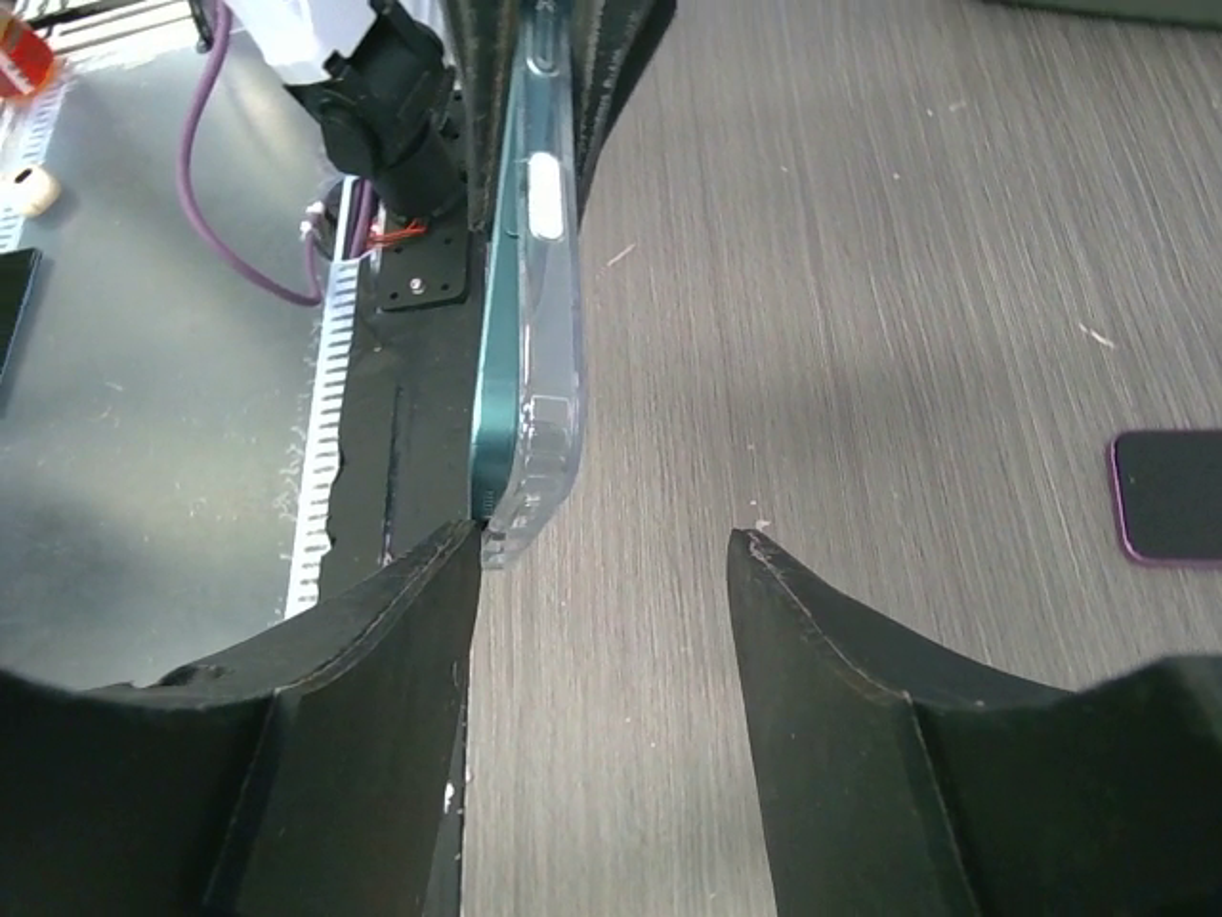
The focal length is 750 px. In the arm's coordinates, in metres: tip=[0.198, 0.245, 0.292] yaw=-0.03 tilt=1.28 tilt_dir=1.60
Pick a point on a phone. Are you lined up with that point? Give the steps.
Phone: at (1165, 469)
Going straight down, the gripper lands at: (599, 547)
Gap right in the picture ≈ 0.235 m
Gap up in the picture ≈ 0.102 m
Picture right, in the arm's axes = (cos(yaw), sin(yaw)) = (cos(-0.03), sin(-0.03)) = (1.000, -0.030)
Picture up, in the arm's axes = (-sin(yaw), cos(yaw)) = (0.030, 1.000)
Move = gap right · picture right + gap up · picture up = 0.235 · (1.000, -0.030) + 0.102 · (0.030, 1.000) = (0.238, 0.095) m
Target = tip + move = (0.198, 0.245) + (0.238, 0.095) = (0.436, 0.340) m
Length of the move = √(0.238² + 0.095²) = 0.256 m
Lined up (within 0.02 m)? 0.256 ≥ 0.02, so no
